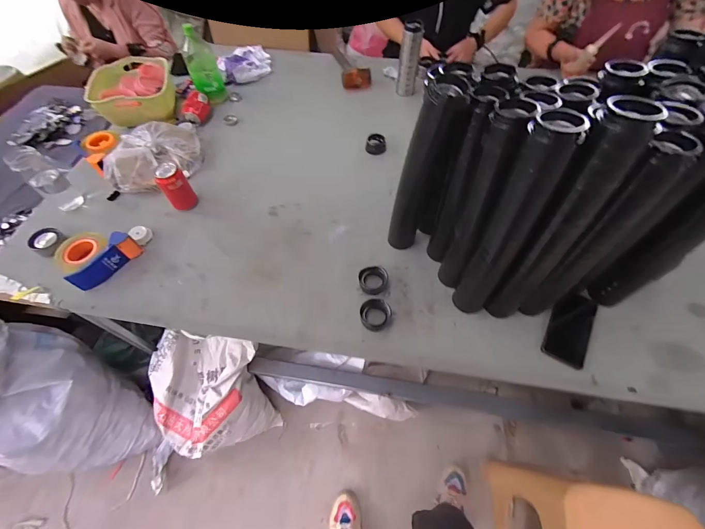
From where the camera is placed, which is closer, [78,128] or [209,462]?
[209,462]

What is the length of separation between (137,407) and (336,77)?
4.438 feet

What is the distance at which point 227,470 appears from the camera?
1083 mm

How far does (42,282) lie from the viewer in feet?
2.243

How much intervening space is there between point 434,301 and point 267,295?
0.365 metres

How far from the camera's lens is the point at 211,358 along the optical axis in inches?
41.96

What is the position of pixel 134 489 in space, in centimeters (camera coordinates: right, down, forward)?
(-74.1, 76.4, 106.1)

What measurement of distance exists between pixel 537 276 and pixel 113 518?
4.780ft

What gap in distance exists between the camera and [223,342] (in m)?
1.090

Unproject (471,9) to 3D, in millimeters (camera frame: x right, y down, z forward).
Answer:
(445, -958, 1172)

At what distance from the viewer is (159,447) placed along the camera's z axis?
107.7 centimetres

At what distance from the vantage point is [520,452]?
1100 millimetres

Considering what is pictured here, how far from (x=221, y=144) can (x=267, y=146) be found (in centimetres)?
13.5

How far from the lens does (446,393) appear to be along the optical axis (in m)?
1.191

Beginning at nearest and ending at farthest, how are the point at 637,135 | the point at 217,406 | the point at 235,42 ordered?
1. the point at 637,135
2. the point at 217,406
3. the point at 235,42

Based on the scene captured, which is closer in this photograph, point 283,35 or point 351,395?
point 351,395

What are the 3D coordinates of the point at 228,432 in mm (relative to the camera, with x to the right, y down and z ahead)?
(-404, 546, 1015)

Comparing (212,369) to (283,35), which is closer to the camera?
(212,369)

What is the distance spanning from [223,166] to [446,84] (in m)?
0.668

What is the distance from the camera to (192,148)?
0.896 metres

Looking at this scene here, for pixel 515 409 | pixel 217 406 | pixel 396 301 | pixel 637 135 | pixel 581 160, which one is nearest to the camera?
pixel 637 135

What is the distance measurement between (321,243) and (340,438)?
762 mm

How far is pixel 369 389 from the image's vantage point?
1109 millimetres
